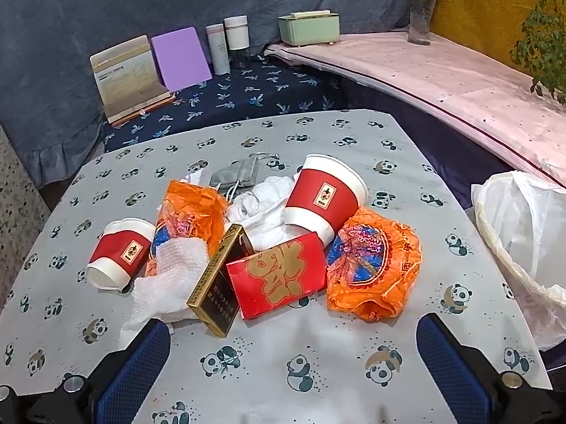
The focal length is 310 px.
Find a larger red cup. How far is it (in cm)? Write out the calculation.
Position in the image: (329, 192)
Edges: (296, 181), (352, 215)
Span in pixels = sqrt((352 - 296)^2 + (215 - 181)^2) = 66 px
Actual span: about 6.9 cm
Depth = focal length * actual span / span in pixels = 310 * 6.9 / 66 = 32.4 cm
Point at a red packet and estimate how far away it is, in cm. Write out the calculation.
Position in the image: (280, 275)
Edges: (235, 292), (324, 258)
Span in pixels = sqrt((324 - 235)^2 + (292 - 258)^2) = 95 px
Actual span: about 8.8 cm
Depth = focal length * actual span / span in pixels = 310 * 8.8 / 95 = 28.7 cm
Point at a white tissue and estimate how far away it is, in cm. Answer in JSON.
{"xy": [162, 295], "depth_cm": 27.2}
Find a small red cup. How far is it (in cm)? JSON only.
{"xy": [120, 252], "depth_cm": 30.0}
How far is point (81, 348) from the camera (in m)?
0.258
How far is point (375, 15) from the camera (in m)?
1.045
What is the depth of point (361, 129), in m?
0.519
